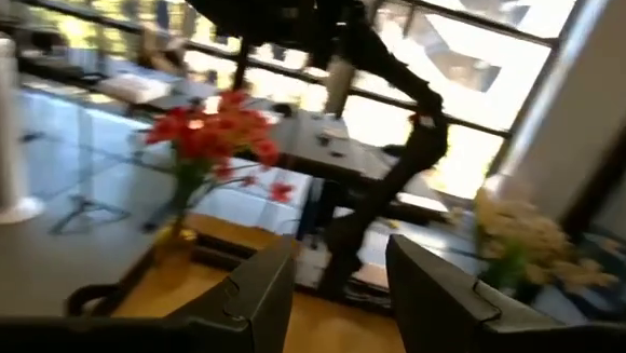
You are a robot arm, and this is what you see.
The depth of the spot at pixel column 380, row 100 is 133.5 in.
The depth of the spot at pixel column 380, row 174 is 43.8 in.
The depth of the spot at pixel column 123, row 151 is 113.8 in.
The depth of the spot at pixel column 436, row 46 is 131.4 in.
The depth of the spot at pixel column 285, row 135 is 45.5 in.
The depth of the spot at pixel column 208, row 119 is 19.6 in.
